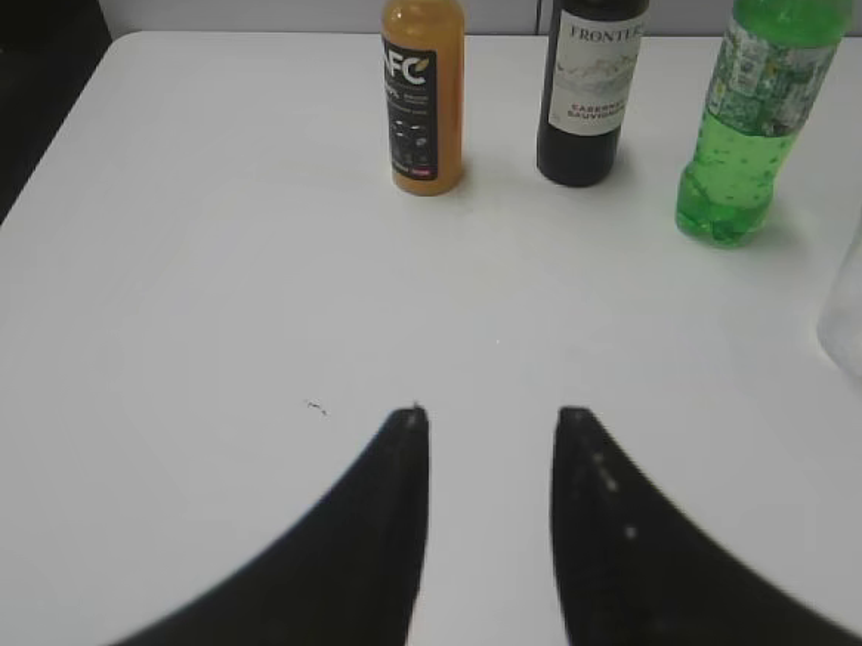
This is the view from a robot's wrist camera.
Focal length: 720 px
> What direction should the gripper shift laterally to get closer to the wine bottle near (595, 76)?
right
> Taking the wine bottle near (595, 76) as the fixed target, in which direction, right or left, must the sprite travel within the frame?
left
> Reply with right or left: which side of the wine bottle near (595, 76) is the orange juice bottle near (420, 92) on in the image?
left
